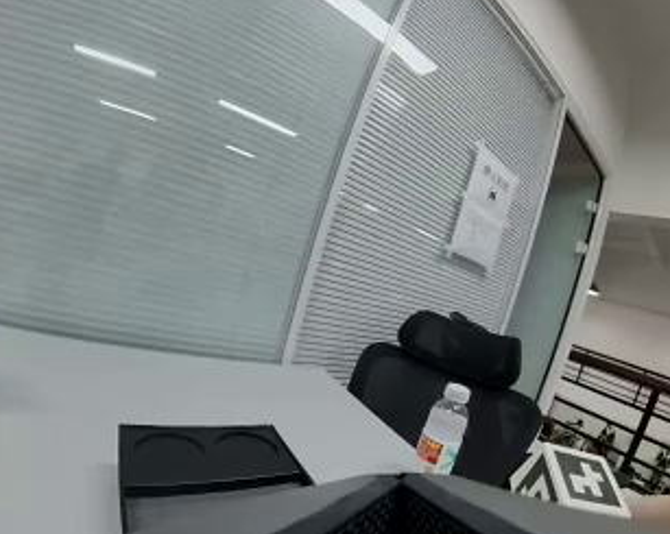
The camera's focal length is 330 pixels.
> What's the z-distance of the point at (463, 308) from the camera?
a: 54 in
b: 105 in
a: 54 in
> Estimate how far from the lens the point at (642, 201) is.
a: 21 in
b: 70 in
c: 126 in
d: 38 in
b: 70 in
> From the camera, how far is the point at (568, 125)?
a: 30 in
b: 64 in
b: 64 in
